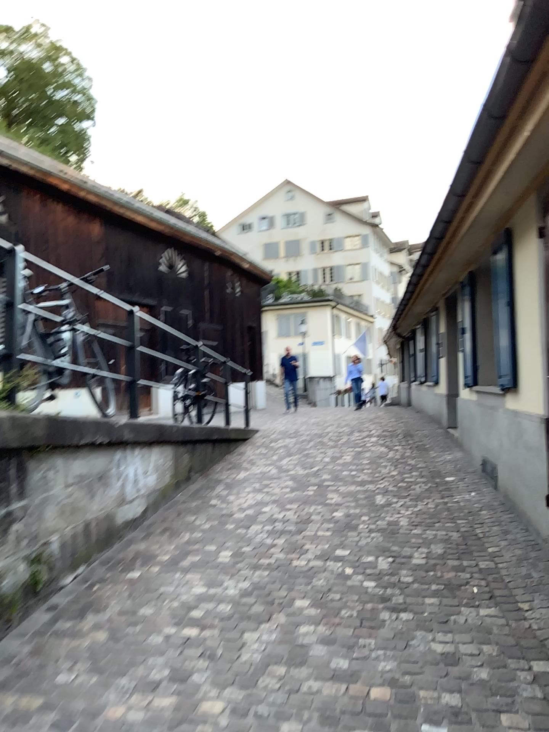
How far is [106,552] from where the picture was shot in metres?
4.26

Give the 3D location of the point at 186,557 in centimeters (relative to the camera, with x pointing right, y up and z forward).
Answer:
(-59, -134, 409)

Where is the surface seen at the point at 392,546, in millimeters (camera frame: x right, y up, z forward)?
(814, -1292, 4184)

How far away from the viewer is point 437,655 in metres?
2.76

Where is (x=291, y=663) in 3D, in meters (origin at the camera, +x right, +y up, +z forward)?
(0.08, -1.37, 2.73)

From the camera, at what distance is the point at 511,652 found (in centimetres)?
278

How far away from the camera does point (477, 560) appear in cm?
386

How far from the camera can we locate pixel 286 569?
150 inches

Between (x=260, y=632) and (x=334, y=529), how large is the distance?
1.68m

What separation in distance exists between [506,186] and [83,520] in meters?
3.54

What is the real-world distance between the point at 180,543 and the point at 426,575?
1.75 metres

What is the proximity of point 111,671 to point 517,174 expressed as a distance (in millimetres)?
3525

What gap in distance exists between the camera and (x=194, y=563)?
3.97 m

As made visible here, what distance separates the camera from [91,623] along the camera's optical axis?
10.3 ft

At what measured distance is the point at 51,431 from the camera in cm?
356

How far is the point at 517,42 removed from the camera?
2.64 meters
